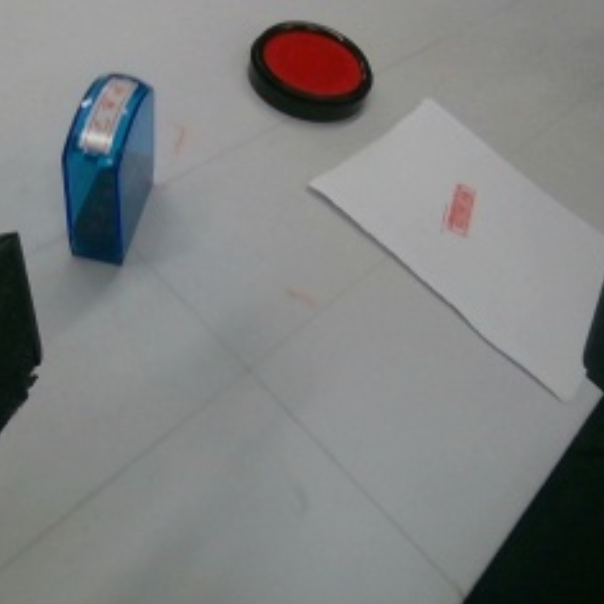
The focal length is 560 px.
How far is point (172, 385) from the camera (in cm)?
20.2
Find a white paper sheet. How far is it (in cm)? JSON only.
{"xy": [484, 241], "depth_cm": 27.4}
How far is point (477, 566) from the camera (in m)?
0.190
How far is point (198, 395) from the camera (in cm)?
20.2
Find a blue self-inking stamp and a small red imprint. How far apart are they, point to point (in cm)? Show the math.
Blue self-inking stamp: pixel (108, 165), depth: about 18.2 cm
Small red imprint: pixel (459, 208), depth: about 28.3 cm
Gap in the image plane: about 14.9 cm
Depth gap = 28.3 - 18.2 = 10.1 cm
Distance = sqrt(gap in the image plane^2 + depth gap^2) = sqrt(14.9^2 + 10.1^2) = 18.0 cm
